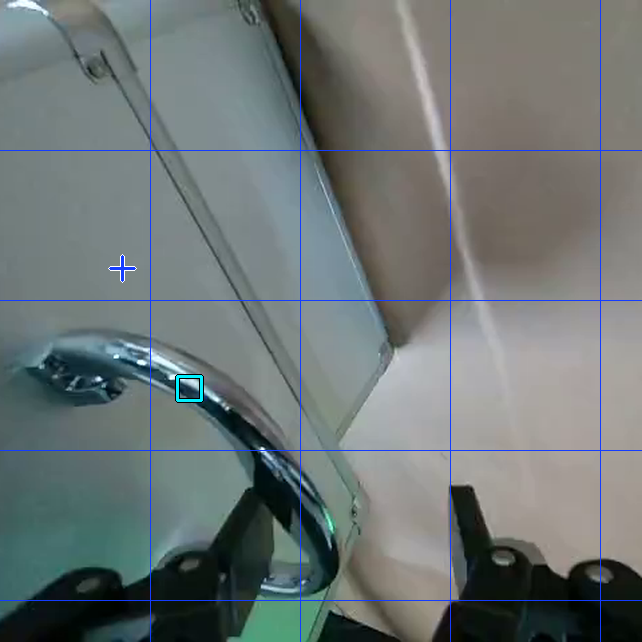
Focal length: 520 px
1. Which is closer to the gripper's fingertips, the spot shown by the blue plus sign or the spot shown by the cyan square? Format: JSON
{"estimate": "spot shown by the cyan square"}
